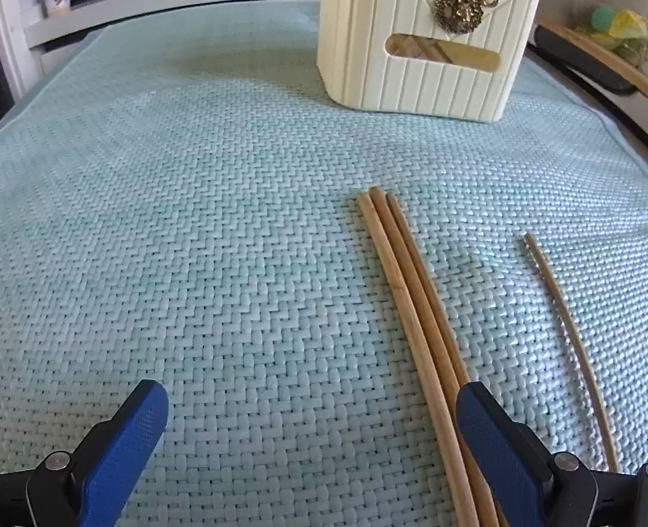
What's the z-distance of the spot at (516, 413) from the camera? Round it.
The camera is 0.12m from the spot at (516, 413).
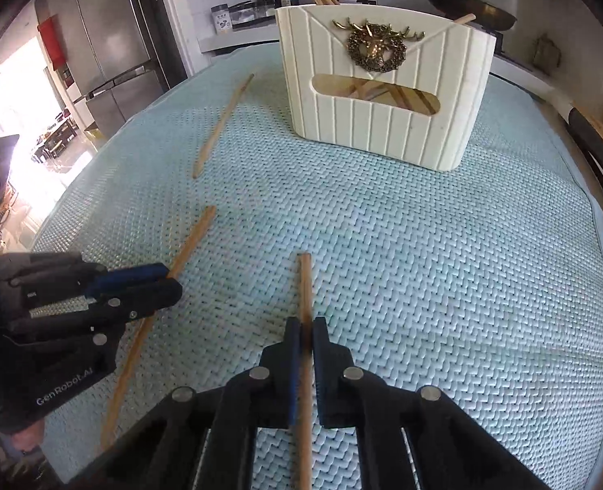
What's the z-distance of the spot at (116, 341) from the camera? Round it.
The camera is 0.08m from the spot at (116, 341).
